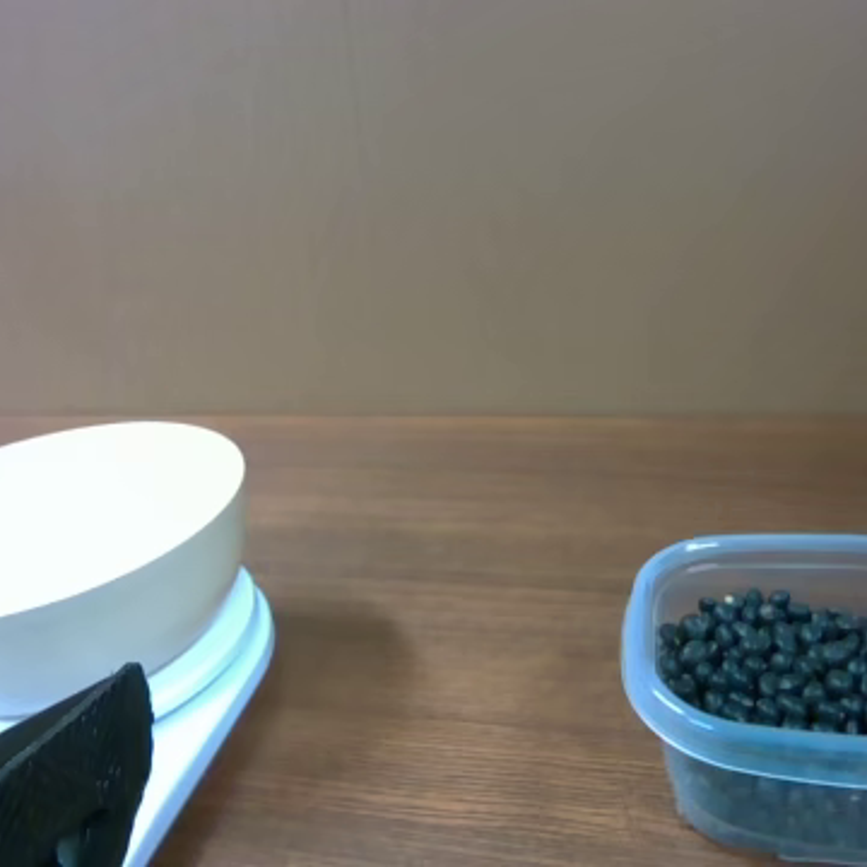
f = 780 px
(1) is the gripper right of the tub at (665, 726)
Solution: no
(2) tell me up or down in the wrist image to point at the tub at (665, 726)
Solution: down
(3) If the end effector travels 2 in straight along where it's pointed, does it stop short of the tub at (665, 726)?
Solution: yes
